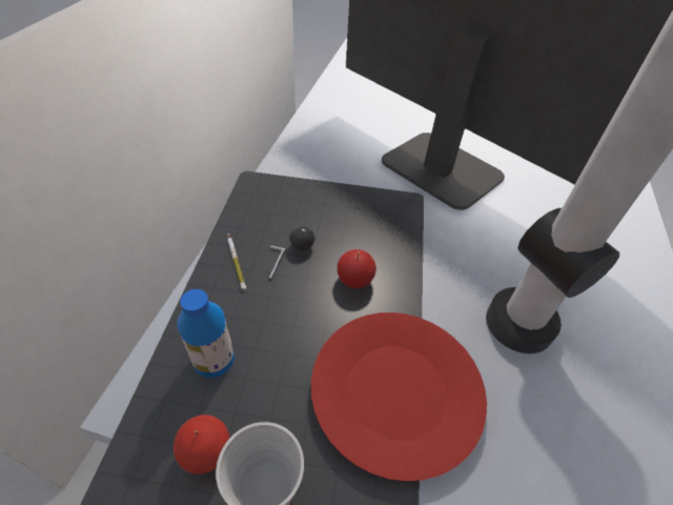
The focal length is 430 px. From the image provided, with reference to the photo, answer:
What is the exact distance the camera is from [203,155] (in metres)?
1.277

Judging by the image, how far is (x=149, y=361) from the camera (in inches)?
23.33

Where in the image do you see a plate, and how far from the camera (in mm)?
(399, 396), 571 mm

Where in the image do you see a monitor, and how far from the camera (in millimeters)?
[502,79], 718 millimeters

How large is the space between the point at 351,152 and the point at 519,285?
488 mm

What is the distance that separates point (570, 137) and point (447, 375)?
422 millimetres

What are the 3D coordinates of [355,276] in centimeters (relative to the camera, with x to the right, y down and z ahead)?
(2.9, 3.6, 65.3)

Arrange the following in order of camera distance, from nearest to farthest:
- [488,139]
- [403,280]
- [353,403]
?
[353,403] < [403,280] < [488,139]

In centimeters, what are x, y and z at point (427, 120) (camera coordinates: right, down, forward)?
(22.0, -31.9, 104.5)

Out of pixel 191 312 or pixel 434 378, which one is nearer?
pixel 191 312

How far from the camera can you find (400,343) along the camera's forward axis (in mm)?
622

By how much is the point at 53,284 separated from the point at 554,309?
2.886 feet

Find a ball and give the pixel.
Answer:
[302,238]

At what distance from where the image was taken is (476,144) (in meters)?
0.985

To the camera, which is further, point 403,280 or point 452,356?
point 403,280

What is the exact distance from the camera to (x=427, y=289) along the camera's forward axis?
69.8 cm

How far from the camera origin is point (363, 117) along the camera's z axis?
104.2 centimetres

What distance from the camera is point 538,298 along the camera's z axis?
56.7 centimetres

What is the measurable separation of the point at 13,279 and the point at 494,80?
2.920ft

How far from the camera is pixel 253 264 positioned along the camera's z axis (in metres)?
0.716

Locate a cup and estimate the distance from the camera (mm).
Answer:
(260, 466), 506 mm
